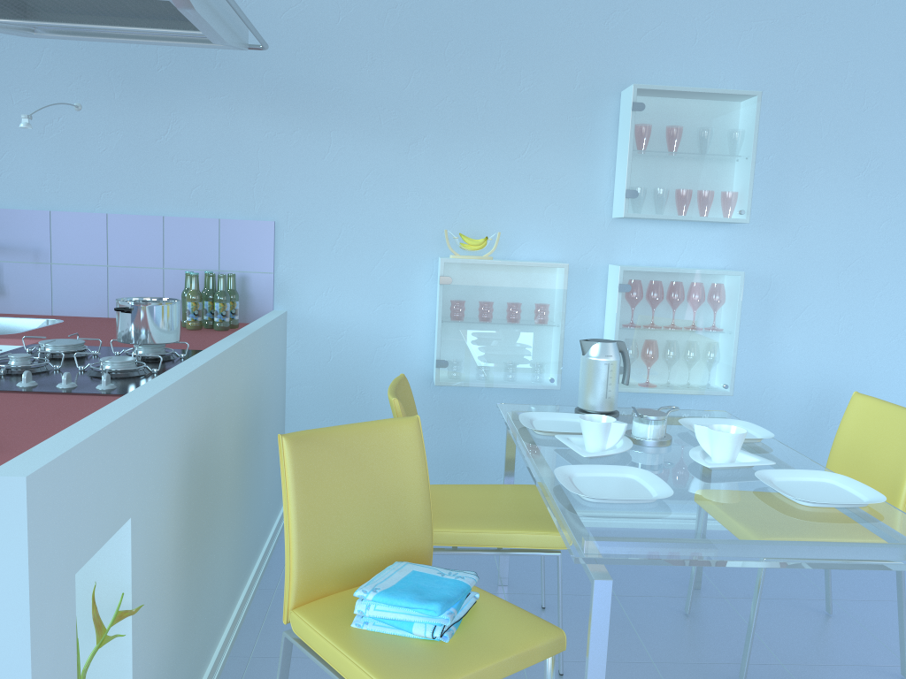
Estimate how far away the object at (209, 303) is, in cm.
265.3
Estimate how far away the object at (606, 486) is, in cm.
163.6
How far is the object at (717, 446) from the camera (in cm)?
188.7
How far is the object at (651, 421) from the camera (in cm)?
205.5
